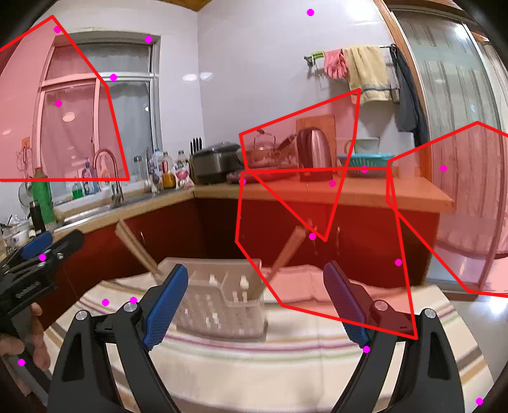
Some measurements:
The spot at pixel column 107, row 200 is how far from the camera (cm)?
107.1
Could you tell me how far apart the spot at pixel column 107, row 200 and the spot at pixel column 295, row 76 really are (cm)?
152.0
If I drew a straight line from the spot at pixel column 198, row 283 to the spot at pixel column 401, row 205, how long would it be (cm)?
52.8
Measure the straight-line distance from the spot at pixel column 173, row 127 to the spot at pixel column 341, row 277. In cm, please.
171.8
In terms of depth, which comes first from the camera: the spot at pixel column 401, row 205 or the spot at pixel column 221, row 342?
spot at pixel column 221, row 342
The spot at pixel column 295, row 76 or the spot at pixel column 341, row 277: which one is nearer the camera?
spot at pixel column 341, row 277
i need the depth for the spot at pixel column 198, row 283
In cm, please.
26.3
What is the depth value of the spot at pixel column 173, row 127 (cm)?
144.1
